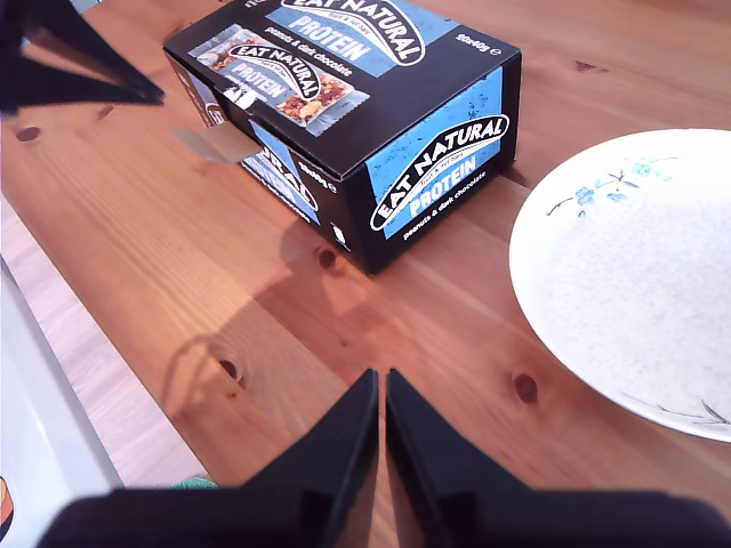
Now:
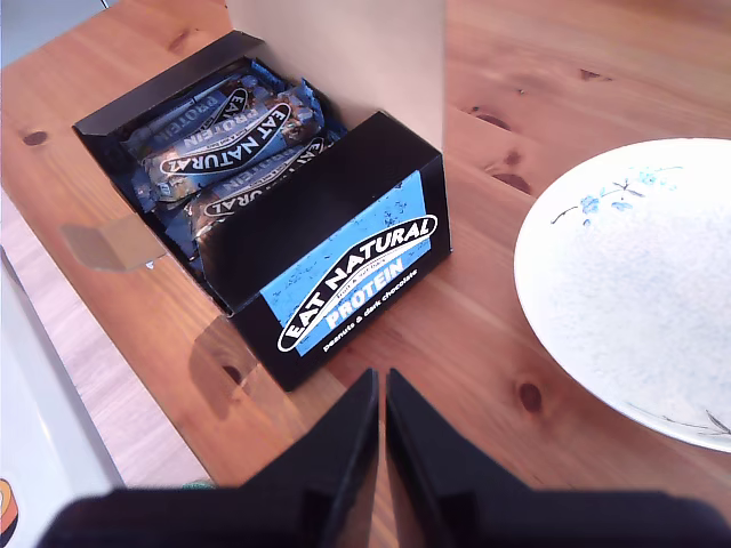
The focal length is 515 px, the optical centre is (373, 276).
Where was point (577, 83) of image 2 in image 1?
[572, 75]
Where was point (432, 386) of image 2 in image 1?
[428, 379]
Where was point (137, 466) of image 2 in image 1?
[135, 462]
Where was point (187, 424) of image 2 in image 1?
[184, 419]
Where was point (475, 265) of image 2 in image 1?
[471, 257]
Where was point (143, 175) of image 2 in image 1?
moved
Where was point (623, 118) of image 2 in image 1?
[618, 108]
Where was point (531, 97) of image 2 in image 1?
[526, 89]
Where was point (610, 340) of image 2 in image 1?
[605, 331]
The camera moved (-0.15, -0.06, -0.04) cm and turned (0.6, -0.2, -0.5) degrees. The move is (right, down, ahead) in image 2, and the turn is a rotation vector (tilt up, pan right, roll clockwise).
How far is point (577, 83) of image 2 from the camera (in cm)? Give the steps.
Match in image 1: (572, 75)
Lens distortion: small
With the camera's turn undone = (572, 75) rotated by (-0.6, 0.2, 0.5) degrees = (575, 83)
Disparity in x = 575 − 577 = -2 px, too small to triangulate
Depth by eye ≈ 42.4 cm
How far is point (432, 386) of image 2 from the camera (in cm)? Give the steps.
Match in image 1: (428, 379)
Lens distortion: small
With the camera's turn undone = (428, 379) rotated by (-0.6, 0.2, 0.5) degrees = (429, 385)
Disparity in x = 429 − 432 = -3 px, too small to triangulate
Depth by eye ≈ 29.6 cm
